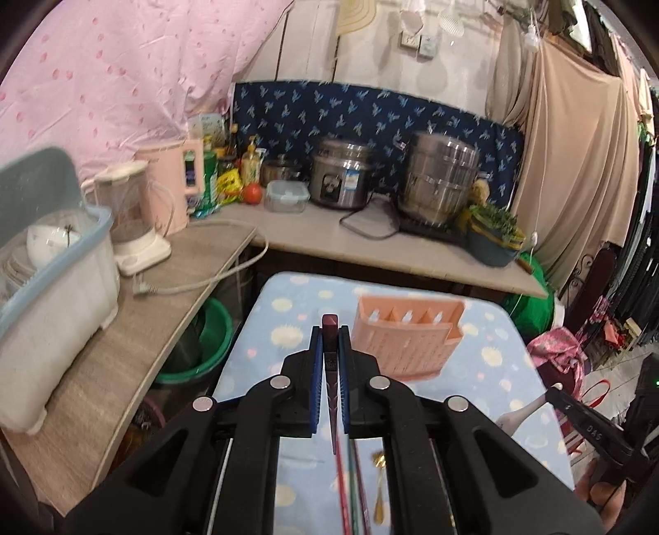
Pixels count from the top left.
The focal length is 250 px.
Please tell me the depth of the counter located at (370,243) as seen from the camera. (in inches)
30.2 in.
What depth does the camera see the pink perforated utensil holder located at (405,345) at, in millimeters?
353 mm.
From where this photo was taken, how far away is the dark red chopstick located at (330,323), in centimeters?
11.7 cm.
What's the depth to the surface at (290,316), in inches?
20.3 in.
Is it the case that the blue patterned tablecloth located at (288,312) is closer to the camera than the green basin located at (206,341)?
Yes.
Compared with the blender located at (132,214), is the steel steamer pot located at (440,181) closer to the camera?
No.
